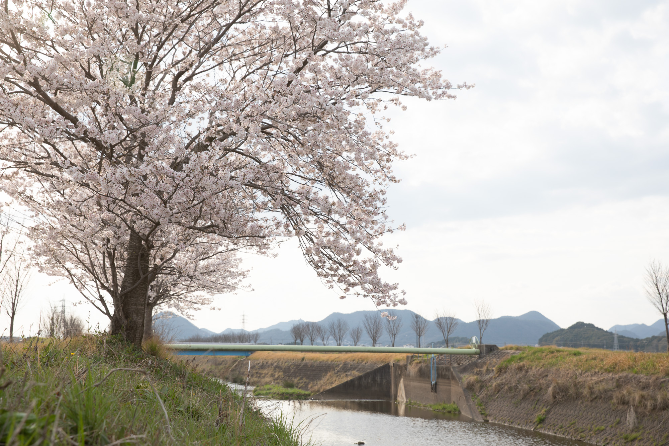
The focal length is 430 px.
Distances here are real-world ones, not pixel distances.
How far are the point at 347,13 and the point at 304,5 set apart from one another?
39.0 inches

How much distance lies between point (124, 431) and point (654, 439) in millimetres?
17381

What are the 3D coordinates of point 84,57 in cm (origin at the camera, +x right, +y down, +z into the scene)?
(-449, -297, 764)

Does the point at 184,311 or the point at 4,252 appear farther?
the point at 184,311

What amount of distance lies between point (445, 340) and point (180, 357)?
4174 cm

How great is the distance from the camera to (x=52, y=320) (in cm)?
888

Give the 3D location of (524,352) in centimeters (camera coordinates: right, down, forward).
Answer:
(1078, 732, 2406)

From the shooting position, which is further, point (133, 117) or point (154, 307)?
point (154, 307)

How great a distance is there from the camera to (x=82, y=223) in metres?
9.41

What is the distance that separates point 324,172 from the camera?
9625 millimetres

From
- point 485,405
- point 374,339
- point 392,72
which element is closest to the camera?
point 392,72

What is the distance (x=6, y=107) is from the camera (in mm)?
7160

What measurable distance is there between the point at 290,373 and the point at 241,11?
116ft

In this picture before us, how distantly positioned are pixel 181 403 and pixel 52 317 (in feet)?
18.6

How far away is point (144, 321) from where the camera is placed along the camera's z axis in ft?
33.8

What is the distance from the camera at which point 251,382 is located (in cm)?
3972

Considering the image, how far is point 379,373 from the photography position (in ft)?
110

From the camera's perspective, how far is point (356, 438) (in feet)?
60.7

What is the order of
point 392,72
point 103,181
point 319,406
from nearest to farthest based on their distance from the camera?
point 103,181 < point 392,72 < point 319,406

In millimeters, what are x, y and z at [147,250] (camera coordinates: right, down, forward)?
(-4140, 607, 9406)

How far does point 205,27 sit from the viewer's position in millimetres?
10531

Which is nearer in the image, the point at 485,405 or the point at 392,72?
the point at 392,72

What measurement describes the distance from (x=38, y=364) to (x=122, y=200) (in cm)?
341
